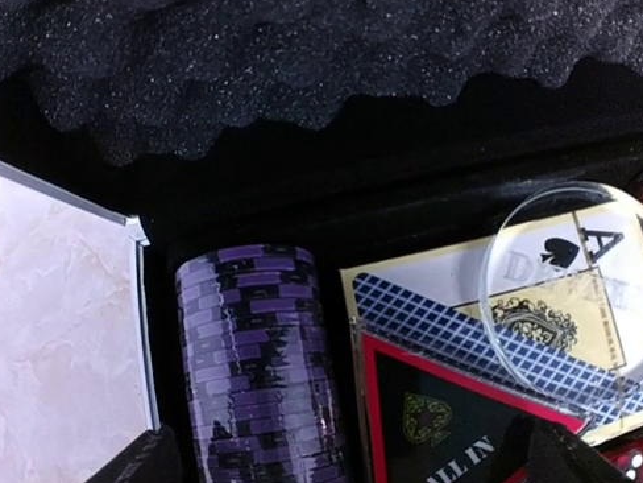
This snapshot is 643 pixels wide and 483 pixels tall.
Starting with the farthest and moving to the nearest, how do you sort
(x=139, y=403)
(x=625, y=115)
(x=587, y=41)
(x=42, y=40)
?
1. (x=139, y=403)
2. (x=625, y=115)
3. (x=587, y=41)
4. (x=42, y=40)

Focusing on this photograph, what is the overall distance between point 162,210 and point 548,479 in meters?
0.12

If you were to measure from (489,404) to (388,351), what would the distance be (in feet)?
0.09

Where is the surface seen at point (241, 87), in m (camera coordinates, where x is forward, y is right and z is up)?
(0.099, -0.018, 0.034)

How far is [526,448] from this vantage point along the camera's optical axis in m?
0.10

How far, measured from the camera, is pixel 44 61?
70 millimetres

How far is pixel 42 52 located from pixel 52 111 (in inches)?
0.71

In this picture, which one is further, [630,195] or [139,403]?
[139,403]

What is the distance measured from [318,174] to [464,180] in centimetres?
3.7

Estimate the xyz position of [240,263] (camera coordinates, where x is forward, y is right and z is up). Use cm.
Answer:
(11.1, -1.9, -0.5)

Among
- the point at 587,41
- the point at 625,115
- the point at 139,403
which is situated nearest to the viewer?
the point at 587,41

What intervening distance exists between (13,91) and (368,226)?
88 millimetres

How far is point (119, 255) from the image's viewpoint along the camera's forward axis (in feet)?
0.54

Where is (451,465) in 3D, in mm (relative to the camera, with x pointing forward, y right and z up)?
(98, 30, -53)

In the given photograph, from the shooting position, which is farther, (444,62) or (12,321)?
(12,321)

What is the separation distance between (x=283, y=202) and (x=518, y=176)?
61mm

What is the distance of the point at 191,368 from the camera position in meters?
0.11

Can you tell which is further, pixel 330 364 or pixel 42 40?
pixel 330 364

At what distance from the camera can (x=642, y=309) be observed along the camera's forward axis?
106mm

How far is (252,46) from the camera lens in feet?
0.28

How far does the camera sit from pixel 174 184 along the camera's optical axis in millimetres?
121

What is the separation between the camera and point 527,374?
0.11m

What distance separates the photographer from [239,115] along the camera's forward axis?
10.6cm
